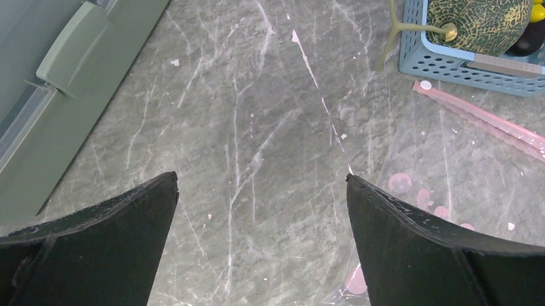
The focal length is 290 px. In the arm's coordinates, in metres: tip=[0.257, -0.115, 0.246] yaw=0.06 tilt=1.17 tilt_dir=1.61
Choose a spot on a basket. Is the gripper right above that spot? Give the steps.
Basket: pixel (510, 75)
Where the gripper would land: (259, 210)
Error right in the picture ≈ 0.311 m
Error up in the picture ≈ 0.166 m
Picture right, in the arm's axes = (cos(yaw), sin(yaw)) = (cos(0.06), sin(0.06)) = (0.998, 0.060)
Picture up, in the arm's axes = (-sin(yaw), cos(yaw)) = (-0.060, 0.998)
Move = error right × picture right + error up × picture up = 0.311 × (0.998, 0.060) + 0.166 × (-0.060, 0.998) = (0.300, 0.184) m
Target = tip + move = (0.257, -0.115) + (0.300, 0.184) = (0.557, 0.069) m
Distance to move = √(0.300² + 0.184²) = 0.352 m
Lined up (within 0.02 m)? 0.352 ≥ 0.02, so no
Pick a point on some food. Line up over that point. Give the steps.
Food: pixel (486, 6)
Where the gripper would land: (259, 210)
Error right in the picture ≈ 0.244 m
Error up in the picture ≈ 0.214 m
Picture right, in the arm's axes = (cos(yaw), sin(yaw)) = (cos(0.06), sin(0.06)) = (0.998, 0.060)
Picture up, in the arm's axes = (-sin(yaw), cos(yaw)) = (-0.060, 0.998)
Move = error right × picture right + error up × picture up = 0.244 × (0.998, 0.060) + 0.214 × (-0.060, 0.998) = (0.231, 0.228) m
Target = tip + move = (0.257, -0.115) + (0.231, 0.228) = (0.488, 0.113) m
Distance to move = √(0.231² + 0.228²) = 0.325 m
Lined up before moving (within 0.02 m)? 0.325 ≥ 0.02, so no
